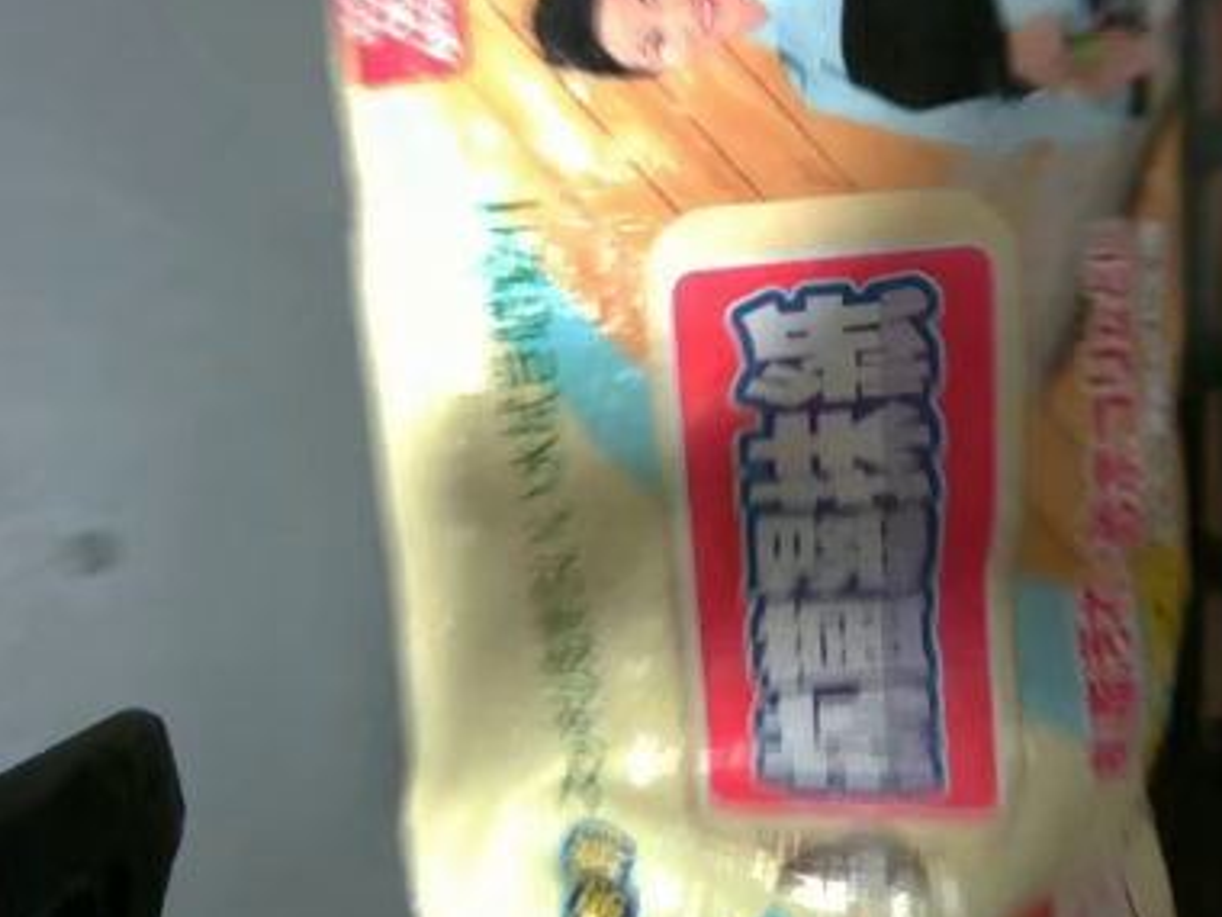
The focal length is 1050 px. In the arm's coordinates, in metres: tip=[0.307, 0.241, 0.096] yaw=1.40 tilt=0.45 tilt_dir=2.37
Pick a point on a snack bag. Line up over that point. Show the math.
Snack bag: pixel (673, 706)
Going straight down, the gripper lands at: (568, 626)
Gap right in the picture ≈ 0.013 m
Gap up in the picture ≈ -0.011 m
Picture right, in the arm's axes = (cos(yaw), sin(yaw)) = (cos(1.40), sin(1.40)) = (0.170, 0.985)
Picture up, in the arm's axes = (-sin(yaw), cos(yaw)) = (-0.985, 0.170)
Move = gap right × picture right + gap up × picture up = 0.013 × (0.170, 0.985) + (-0.011) × (-0.985, 0.170) = (0.013, 0.011) m
Target = tip + move = (0.307, 0.241) + (0.013, 0.011) = (0.320, 0.252) m
Distance to move = √(0.013² + 0.011²) = 0.017 m
Lined up to begin with (within 0.02 m)? 0.017 < 0.02, so yes
